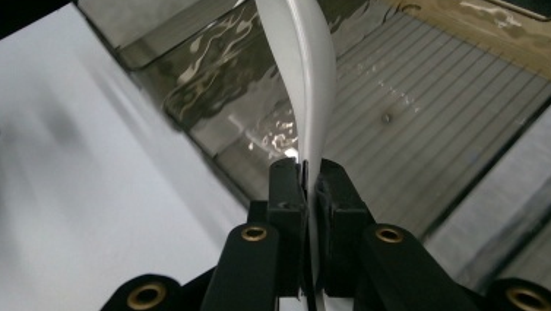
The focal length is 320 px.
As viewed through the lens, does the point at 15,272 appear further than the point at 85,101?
No

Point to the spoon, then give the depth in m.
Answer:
[306,78], 0.096 m

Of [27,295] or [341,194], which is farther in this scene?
[27,295]

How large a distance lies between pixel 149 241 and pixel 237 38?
164 mm

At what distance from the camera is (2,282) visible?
23.0 centimetres

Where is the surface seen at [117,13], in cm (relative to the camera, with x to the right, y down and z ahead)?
(-16.0, -14.4, 32.0)

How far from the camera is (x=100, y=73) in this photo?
33.4 cm

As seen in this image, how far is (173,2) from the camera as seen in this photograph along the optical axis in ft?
1.15

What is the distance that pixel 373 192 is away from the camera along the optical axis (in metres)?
0.22

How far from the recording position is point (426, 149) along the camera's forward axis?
0.759ft

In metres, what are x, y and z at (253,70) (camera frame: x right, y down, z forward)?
(-0.019, -0.073, 0.276)

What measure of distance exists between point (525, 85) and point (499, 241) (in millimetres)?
135

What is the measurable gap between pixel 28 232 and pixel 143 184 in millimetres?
99

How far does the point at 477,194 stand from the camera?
0.21m

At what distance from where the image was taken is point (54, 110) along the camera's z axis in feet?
1.04

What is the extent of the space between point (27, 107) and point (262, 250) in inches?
14.67

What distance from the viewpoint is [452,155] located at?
0.742ft

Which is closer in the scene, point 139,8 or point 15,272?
point 15,272
